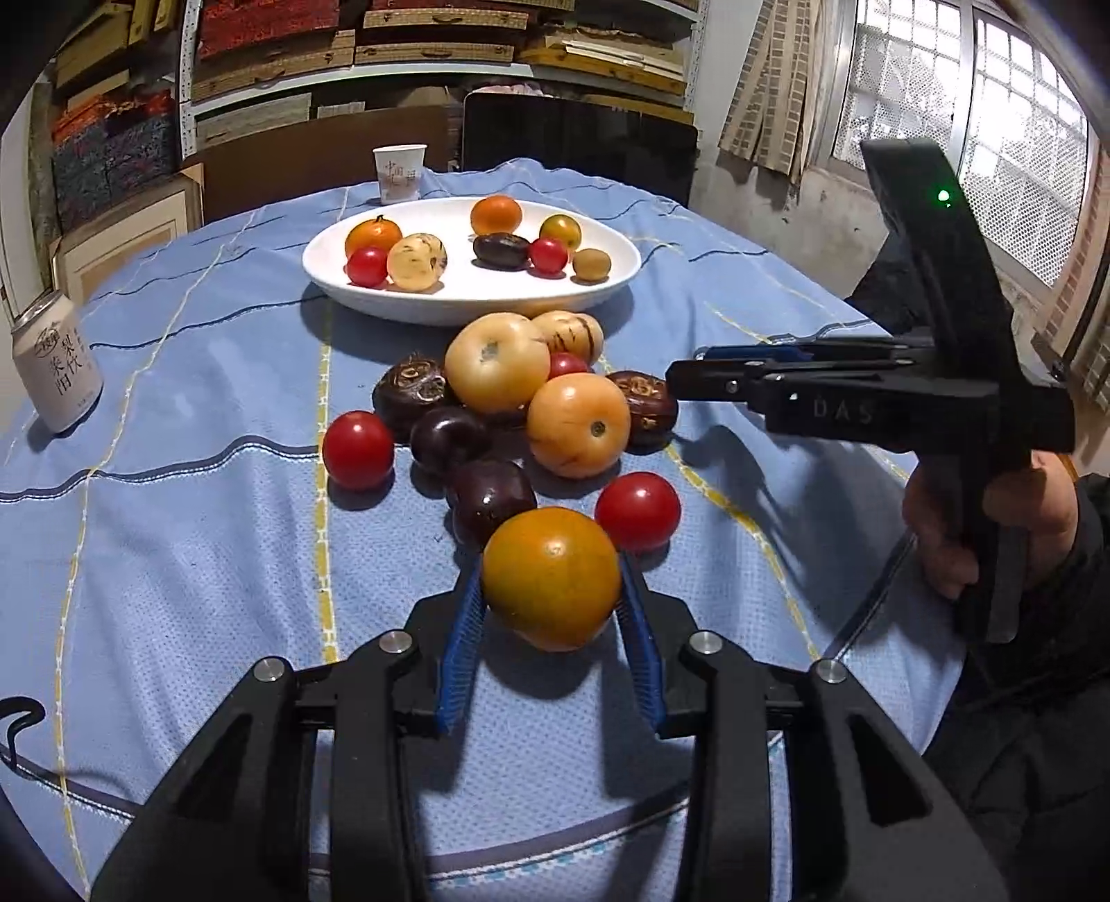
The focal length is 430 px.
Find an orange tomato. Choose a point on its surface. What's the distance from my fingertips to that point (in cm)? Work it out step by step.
Where the fingertips would meet: at (548, 568), depth ~ 13.1 cm
Orange tomato: at (549, 562), depth ~ 9.7 cm
Ahead = object depth - fingertip depth = 9.7 - 13.1 = -3.4 cm
Right of the fingertips ~ 0.0 cm
Down from the fingertips ~ -1.0 cm
Total distance = sqrt(ahead**2 + right**2 + down**2) = sqrt((-3.4)**2 + 0.0**2 + (-1.0)**2) = 3.5 cm
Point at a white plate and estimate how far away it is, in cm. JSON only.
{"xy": [529, 299], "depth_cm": 21.2}
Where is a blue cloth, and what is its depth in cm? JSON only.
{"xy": [221, 508], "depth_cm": 14.0}
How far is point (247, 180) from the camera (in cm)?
84.8
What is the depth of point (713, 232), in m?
0.48
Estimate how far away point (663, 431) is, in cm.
19.0
